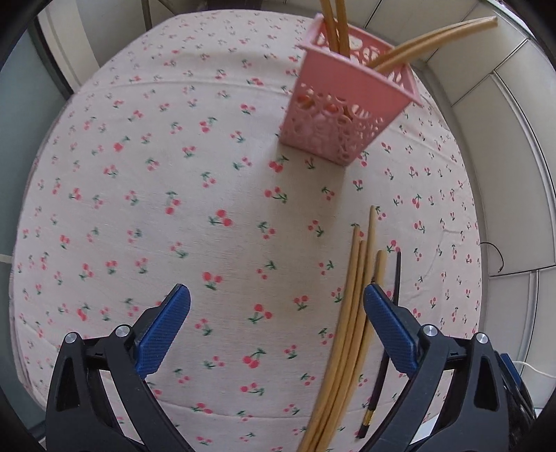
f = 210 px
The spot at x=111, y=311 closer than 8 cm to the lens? no
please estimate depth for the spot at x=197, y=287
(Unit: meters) Along the camera's viewing axis, the spot at x=197, y=287 is 0.141 m out.
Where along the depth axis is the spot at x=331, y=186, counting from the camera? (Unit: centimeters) The spot at x=331, y=186 appears at a camera distance of 17.8 cm.
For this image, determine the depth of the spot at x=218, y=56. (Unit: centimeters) The estimated depth of the spot at x=218, y=56 from the camera is 18.9 cm.
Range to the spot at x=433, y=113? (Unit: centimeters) Seen from the camera, the spot at x=433, y=113 lies at a depth of 25.3 cm.
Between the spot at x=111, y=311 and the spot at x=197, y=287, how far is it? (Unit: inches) As the crow flies, the spot at x=197, y=287 to the spot at x=111, y=311 is 3.1 in.
